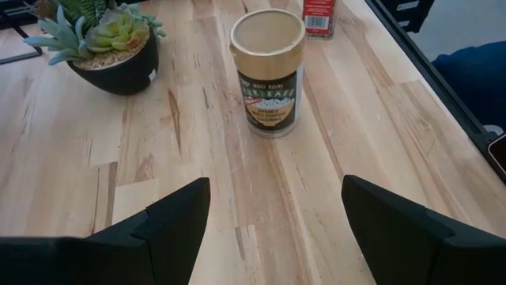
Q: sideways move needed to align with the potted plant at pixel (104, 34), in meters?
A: The lateral offset of the potted plant at pixel (104, 34) from the gripper fingertips is 0.172 m left.
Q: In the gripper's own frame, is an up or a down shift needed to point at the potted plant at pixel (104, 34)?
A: In the end effector's frame, pointing straight at the potted plant at pixel (104, 34) requires the gripper to move up.
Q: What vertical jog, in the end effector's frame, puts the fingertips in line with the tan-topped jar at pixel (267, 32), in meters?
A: For the arm to point straight at the tan-topped jar at pixel (267, 32), its up/down shift in the end effector's frame is 0.071 m up.
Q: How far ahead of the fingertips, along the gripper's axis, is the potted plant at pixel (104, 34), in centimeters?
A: Depth-wise, along the approach, the potted plant at pixel (104, 34) lies in front of the fingers by 20.0 cm.
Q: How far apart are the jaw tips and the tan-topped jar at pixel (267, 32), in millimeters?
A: Measured at the fingertips, my distance to the tan-topped jar at pixel (267, 32) is 151 mm.
